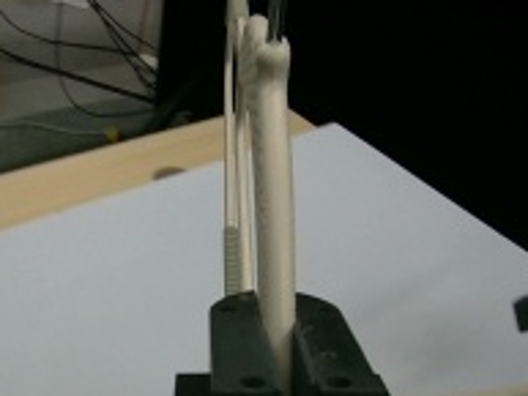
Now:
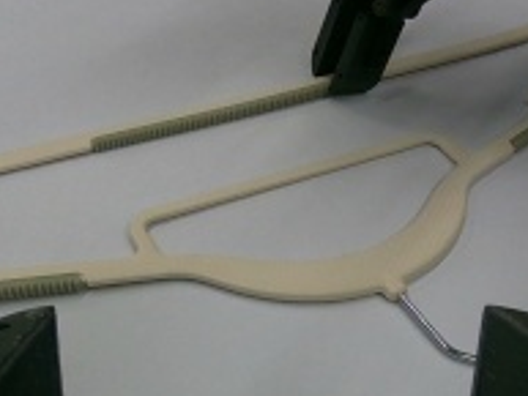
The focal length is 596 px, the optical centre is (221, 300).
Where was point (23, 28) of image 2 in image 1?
hidden
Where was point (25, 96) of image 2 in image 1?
hidden
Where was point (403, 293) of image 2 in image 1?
out of view
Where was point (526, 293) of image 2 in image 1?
out of view
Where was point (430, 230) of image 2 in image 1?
out of view
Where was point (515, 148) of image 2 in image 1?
out of view
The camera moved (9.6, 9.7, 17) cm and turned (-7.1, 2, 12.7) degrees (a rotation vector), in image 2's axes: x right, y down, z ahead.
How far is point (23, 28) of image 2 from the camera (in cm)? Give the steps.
Match in image 1: hidden, so can't triangulate
Estimated depth ~ 32.1 cm
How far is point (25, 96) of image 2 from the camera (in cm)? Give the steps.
Match in image 1: hidden, so can't triangulate
Estimated depth ~ 28.2 cm
